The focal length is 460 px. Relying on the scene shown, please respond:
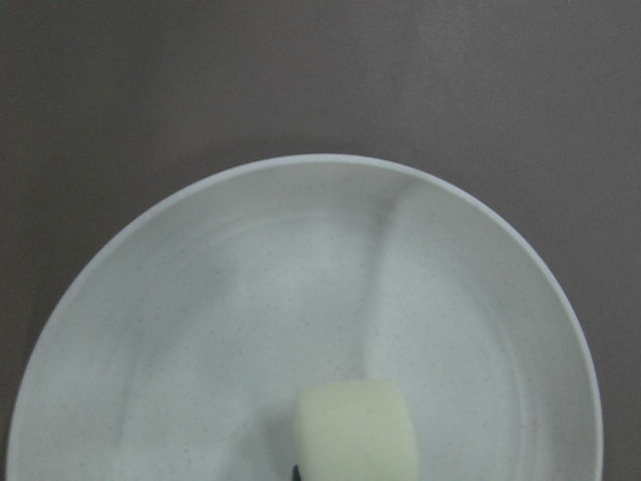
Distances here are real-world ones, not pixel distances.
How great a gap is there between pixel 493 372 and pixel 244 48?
0.559ft

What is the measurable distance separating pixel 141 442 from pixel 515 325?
0.506ft

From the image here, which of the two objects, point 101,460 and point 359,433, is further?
point 101,460

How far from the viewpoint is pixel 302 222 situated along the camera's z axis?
18.5 cm

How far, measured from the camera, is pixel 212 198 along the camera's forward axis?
0.555 ft

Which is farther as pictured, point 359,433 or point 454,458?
point 454,458

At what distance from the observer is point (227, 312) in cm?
18.4

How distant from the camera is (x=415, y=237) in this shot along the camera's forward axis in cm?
18.9

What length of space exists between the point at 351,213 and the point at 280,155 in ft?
0.12

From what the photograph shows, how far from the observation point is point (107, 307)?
0.540ft

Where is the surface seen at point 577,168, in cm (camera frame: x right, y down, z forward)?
(11.7, -3.4, 21.2)

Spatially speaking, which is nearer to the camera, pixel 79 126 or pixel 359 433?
pixel 359 433

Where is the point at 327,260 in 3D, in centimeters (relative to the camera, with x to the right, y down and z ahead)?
(0.3, 0.7, 19.0)

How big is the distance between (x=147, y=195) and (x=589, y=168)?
0.637 feet

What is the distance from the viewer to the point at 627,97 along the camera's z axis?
8.59 inches

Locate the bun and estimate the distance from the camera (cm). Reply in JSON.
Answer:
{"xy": [356, 434], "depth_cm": 12.1}

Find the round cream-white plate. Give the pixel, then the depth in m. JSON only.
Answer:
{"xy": [200, 300], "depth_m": 0.182}

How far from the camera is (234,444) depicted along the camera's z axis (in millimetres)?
181

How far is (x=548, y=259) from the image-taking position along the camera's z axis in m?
0.21
